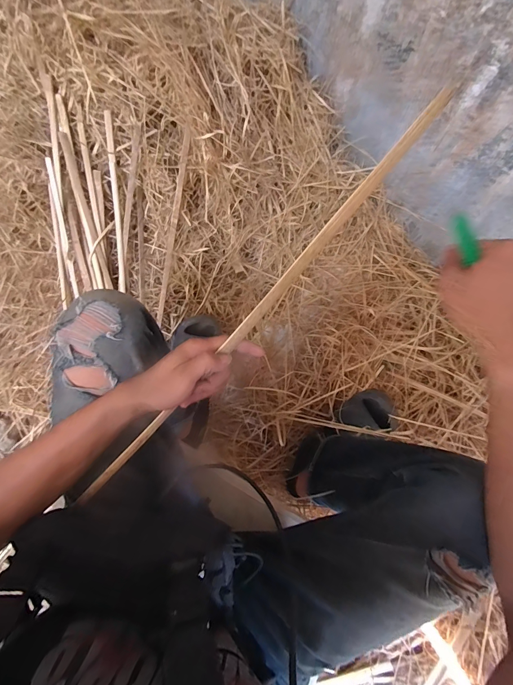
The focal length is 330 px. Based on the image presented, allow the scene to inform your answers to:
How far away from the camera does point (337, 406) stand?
815 millimetres

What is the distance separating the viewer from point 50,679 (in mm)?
262

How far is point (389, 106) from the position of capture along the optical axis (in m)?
0.692

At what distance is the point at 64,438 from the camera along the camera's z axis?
35.8 centimetres

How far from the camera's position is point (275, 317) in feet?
2.990

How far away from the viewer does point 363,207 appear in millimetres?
893

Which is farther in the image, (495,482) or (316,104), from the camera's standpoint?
(316,104)

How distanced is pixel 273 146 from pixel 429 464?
28.86 inches

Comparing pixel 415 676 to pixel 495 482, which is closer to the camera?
pixel 495 482

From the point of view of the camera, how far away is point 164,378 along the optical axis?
1.180 ft

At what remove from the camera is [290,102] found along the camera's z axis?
731 mm

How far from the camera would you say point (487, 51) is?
20.20 inches

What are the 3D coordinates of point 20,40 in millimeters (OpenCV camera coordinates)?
(-410, -523, 565)

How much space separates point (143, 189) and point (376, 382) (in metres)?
0.681

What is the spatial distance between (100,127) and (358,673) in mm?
1297

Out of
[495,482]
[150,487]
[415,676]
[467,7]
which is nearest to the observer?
[495,482]

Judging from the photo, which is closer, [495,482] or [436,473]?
[495,482]

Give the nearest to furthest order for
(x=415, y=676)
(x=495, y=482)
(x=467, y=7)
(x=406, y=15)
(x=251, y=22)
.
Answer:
(x=495, y=482)
(x=467, y=7)
(x=406, y=15)
(x=251, y=22)
(x=415, y=676)

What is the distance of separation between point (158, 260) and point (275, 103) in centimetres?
43.5

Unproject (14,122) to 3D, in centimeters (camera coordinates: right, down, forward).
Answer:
(-46.2, -42.1, 62.3)

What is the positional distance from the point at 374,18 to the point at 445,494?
80.4cm

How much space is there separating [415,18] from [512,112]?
9.11 inches

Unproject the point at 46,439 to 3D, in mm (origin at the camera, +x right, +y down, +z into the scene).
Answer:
(-231, 106, 358)
